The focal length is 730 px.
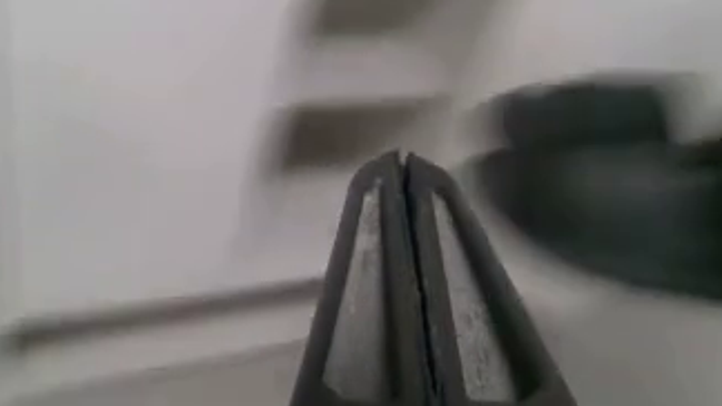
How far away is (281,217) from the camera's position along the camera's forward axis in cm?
61.2

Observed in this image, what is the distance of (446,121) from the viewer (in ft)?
2.066

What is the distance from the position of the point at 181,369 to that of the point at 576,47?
18.97 inches

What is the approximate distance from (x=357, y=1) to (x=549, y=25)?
0.181 metres

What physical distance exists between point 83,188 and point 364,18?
225 mm

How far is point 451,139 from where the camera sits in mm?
652

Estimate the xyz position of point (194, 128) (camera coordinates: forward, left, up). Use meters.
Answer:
(0.501, 0.117, 0.052)

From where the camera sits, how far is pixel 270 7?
0.466 metres

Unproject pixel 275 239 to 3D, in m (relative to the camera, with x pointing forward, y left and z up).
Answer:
(0.631, 0.077, -0.032)

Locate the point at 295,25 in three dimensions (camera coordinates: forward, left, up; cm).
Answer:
(48.6, 4.5, 11.8)

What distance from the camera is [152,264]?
0.574 m

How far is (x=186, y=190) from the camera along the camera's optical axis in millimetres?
538

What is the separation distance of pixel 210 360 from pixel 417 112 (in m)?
0.342

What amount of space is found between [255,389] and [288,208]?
23.8 centimetres

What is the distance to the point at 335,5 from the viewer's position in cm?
49.1

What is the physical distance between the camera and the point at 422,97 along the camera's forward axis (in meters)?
0.595

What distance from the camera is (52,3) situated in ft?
1.271
